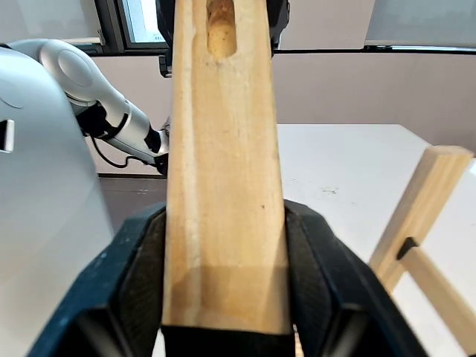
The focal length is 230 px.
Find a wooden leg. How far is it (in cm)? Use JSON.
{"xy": [225, 282], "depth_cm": 7.1}
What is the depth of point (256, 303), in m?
0.069
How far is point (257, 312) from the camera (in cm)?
6.8
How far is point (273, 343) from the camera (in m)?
0.068
